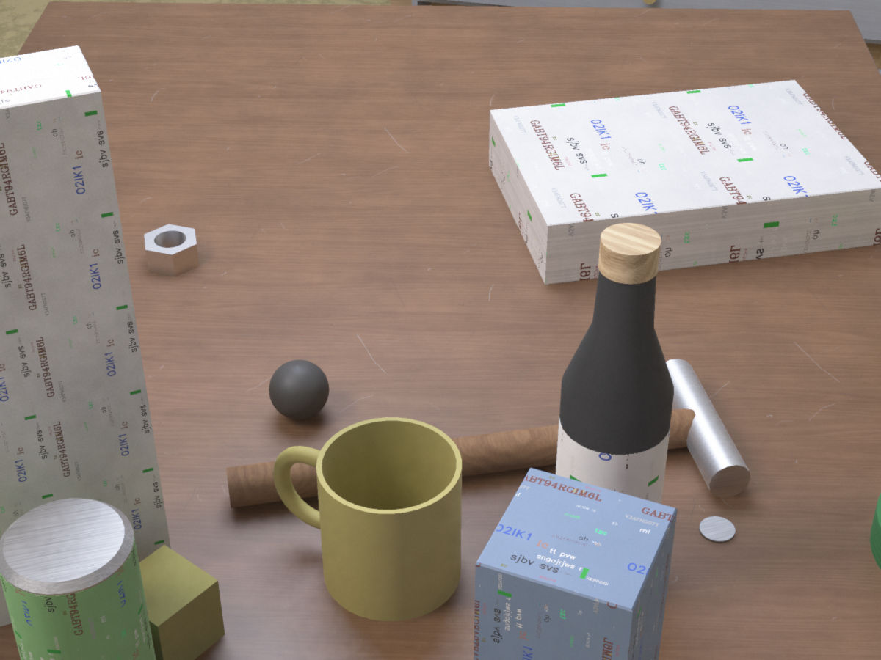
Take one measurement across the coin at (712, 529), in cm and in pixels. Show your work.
True span ~ 2.2 cm
Edge pixels: (699, 529), (735, 529)
Apparent span = 735 - 699 = 36 px
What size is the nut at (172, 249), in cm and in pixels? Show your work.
True span ~ 3.8 cm
Edge pixels: (146, 253), (196, 247)
Apparent span = sqrt((196 - 146)**2 + (253 - 247)**2) = 50 px
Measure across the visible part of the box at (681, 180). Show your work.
True span ~ 28.6 cm
Edge pixels: (505, 198), (868, 162)
Apparent span = sqrt((868 - 505)**2 + (198 - 162)**2) = 365 px
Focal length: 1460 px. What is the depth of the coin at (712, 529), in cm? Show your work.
Distance = focal length * true span / apparent span = 1460 * 2.2 / 36 = 89.2 cm
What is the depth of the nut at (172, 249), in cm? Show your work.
Distance = focal length * true span / apparent span = 1460 * 3.8 / 50 = 111.0 cm
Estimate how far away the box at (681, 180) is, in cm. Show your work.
Distance = focal length * true span / apparent span = 1460 * 28.6 / 365 = 114.4 cm
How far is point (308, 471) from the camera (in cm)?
89.8
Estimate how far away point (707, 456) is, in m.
0.911
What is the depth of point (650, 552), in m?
0.600
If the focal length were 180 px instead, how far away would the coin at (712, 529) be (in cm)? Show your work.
Distance = focal length * true span / apparent span = 180 * 2.2 / 36 = 11.0 cm
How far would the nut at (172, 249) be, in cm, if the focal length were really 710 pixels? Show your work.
Distance = focal length * true span / apparent span = 710 * 3.8 / 50 = 54.0 cm
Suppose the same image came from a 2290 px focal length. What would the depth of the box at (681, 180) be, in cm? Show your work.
Distance = focal length * true span / apparent span = 2290 * 28.6 / 365 = 179.4 cm
